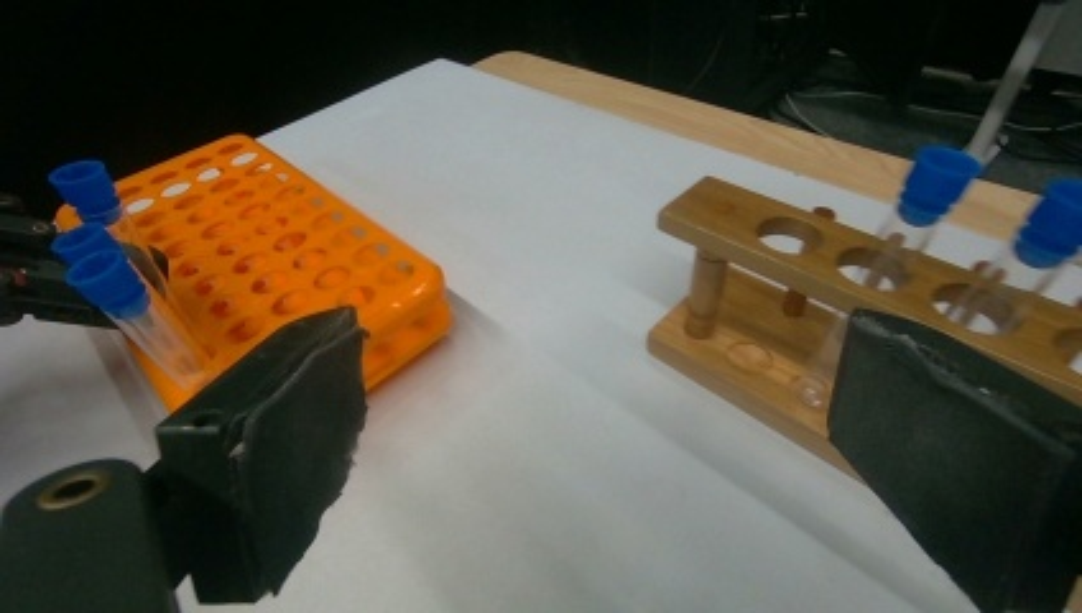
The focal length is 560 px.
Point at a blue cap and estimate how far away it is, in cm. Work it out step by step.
Location: (945, 169)
Opposite edges: (912, 167), (954, 200)
Apparent size = √((954 − 912)² + (200 − 167)²) = 53 px
True size ≈ 1.5 cm
Distance from the camera = focal length × true size / apparent size = 560 × 1.5 / 53 = 15.8 cm
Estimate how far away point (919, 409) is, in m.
0.073
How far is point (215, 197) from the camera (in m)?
0.329
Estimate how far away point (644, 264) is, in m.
0.325
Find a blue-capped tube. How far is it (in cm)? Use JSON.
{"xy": [103, 274], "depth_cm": 16.8}
